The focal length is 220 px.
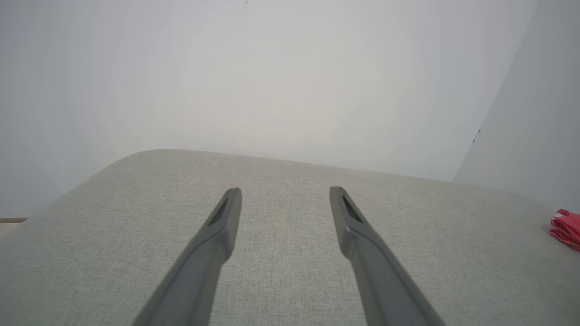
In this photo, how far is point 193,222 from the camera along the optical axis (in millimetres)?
302

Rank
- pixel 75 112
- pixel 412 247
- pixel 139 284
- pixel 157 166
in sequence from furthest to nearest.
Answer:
1. pixel 75 112
2. pixel 157 166
3. pixel 412 247
4. pixel 139 284

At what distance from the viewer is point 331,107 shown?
0.653 metres

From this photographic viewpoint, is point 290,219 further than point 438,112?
No

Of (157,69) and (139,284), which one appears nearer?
(139,284)

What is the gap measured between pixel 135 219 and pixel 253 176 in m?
0.204

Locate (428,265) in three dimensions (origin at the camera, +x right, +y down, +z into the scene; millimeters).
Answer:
(180, 143, 283)

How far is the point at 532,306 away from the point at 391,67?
1.832 feet

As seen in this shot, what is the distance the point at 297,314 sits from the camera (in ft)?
0.700

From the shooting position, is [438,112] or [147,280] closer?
[147,280]

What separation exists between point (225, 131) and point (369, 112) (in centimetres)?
43.9

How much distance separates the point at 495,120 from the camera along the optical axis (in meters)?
0.689

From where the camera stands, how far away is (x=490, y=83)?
63.5 cm

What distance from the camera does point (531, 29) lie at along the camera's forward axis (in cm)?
56.4

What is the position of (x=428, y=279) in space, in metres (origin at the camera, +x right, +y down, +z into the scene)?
(0.169, 0.151, 0.264)

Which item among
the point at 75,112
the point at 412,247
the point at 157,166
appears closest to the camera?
the point at 412,247

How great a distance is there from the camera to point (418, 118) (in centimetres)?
67.9

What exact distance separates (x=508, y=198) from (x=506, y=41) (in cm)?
43.5

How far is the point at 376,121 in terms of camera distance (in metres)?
0.678

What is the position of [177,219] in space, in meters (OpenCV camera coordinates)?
(-0.157, 0.089, 0.305)

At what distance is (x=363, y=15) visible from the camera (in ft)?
1.774

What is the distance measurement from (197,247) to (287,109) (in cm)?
60.5

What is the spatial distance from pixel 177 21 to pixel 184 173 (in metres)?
0.389
